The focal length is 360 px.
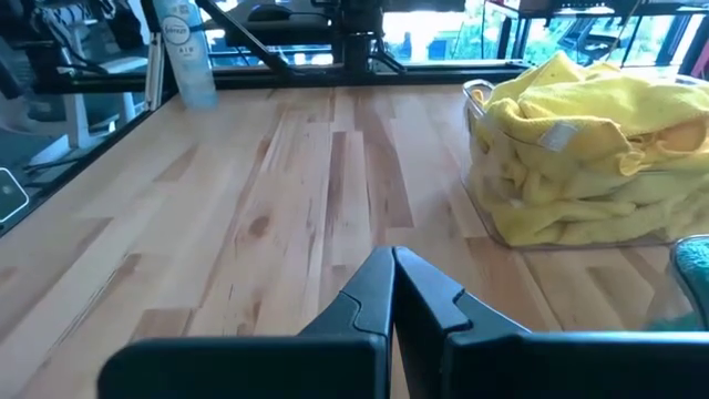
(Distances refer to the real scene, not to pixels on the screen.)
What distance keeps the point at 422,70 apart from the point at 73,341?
70.9cm

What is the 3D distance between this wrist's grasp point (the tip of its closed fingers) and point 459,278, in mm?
207

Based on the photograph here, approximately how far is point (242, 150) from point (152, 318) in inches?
11.02

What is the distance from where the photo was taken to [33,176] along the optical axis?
440 millimetres

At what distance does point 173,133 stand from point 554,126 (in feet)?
1.707

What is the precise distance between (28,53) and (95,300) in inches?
27.83

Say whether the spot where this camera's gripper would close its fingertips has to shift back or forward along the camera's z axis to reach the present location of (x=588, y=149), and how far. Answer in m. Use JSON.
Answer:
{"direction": "forward", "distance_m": 0.140}

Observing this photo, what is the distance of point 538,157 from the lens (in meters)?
0.271

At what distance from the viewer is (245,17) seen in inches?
39.44

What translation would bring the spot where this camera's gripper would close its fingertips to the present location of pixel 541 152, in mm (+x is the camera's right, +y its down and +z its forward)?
(124, -54, 157)

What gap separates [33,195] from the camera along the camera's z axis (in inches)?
15.90

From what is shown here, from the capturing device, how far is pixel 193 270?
30.9 centimetres

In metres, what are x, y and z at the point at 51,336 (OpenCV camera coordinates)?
(-0.222, 0.098, 0.257)

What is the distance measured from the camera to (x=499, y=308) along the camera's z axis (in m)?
0.273

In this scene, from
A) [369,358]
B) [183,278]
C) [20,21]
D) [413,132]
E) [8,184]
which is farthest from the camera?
[20,21]

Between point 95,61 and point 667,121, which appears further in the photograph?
point 95,61

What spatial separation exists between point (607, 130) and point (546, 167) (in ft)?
0.157

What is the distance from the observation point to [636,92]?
0.284m

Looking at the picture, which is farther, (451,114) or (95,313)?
(451,114)

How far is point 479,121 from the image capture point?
33.0cm

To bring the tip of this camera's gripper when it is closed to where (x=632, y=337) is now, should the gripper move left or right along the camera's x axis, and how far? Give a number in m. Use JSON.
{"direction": "right", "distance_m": 0.016}

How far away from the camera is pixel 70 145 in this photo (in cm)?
140.1

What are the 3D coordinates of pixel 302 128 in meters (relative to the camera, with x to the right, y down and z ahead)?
(-0.089, -0.112, 0.558)

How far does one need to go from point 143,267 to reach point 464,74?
657mm

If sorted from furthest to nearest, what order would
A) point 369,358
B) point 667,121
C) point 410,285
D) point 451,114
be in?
1. point 451,114
2. point 667,121
3. point 410,285
4. point 369,358

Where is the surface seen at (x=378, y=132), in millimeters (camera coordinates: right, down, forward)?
(27, -101, 538)
